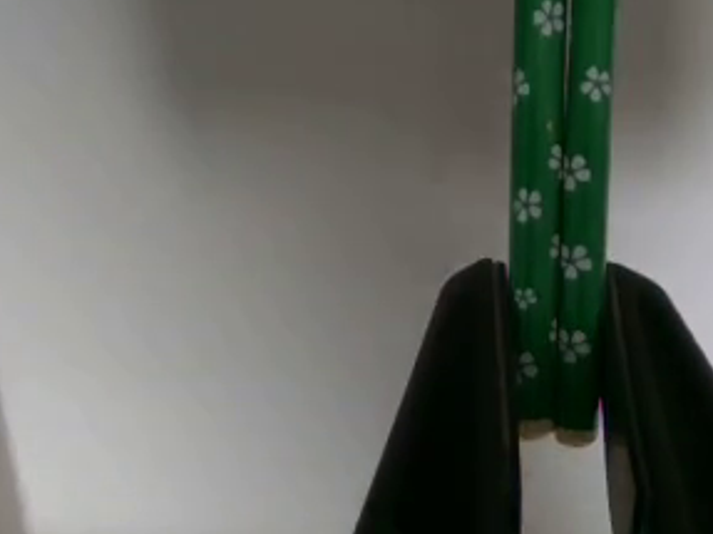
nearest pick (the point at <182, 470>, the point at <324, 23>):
the point at <324, 23>
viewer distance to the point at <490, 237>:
17.2 centimetres
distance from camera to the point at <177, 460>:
20.1 centimetres
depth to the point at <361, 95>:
16.1 centimetres
